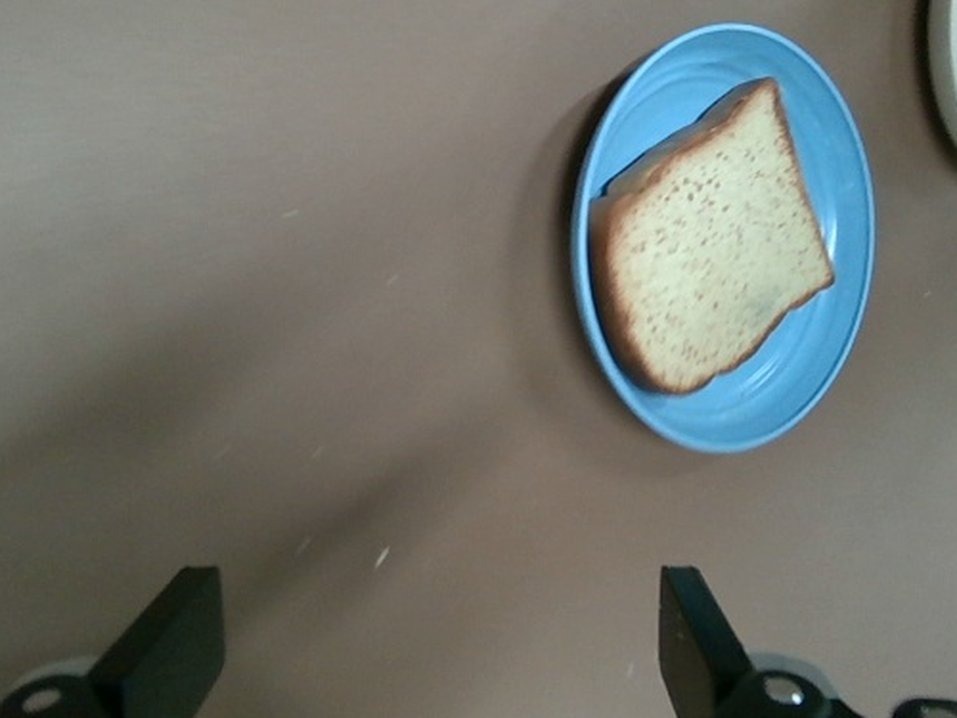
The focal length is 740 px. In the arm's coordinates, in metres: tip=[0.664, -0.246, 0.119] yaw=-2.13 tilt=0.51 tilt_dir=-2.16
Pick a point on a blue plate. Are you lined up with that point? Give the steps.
Blue plate: at (808, 355)
Spot straight below the gripper: (297, 445)
Gap right in the picture ≈ 0.268 m
Gap up in the picture ≈ 0.006 m
Picture right, in the arm's axes = (cos(yaw), sin(yaw)) = (cos(-2.13), sin(-2.13)) = (-0.531, -0.848)
Picture up, in the arm's axes = (-sin(yaw), cos(yaw)) = (0.848, -0.531)
Move = gap right · picture right + gap up · picture up = 0.268 · (-0.531, -0.848) + 0.006 · (0.848, -0.531) = (-0.137, -0.230) m
New position = tip + move = (0.664, -0.246) + (-0.137, -0.230) = (0.527, -0.476) m
Length of the move = √((-0.137)² + (-0.230)²) = 0.268 m
Lined up (within 0.02 m)? 0.268 ≥ 0.02, so no
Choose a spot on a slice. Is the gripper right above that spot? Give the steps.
Slice: at (711, 242)
Spot straight below the gripper: (297, 445)
Gap right in the picture ≈ 0.184 m
Gap up in the picture ≈ 0.068 m
Picture right, in the arm's axes = (cos(yaw), sin(yaw)) = (cos(-2.13), sin(-2.13)) = (-0.531, -0.848)
Picture up, in the arm's axes = (-sin(yaw), cos(yaw)) = (0.848, -0.531)
Move = gap right · picture right + gap up · picture up = 0.184 · (-0.531, -0.848) + 0.068 · (0.848, -0.531) = (-0.040, -0.192) m
New position = tip + move = (0.664, -0.246) + (-0.040, -0.192) = (0.624, -0.438) m
Length of the move = √((-0.040)² + (-0.192)²) = 0.196 m
Lined up (within 0.02 m)? 0.196 ≥ 0.02, so no
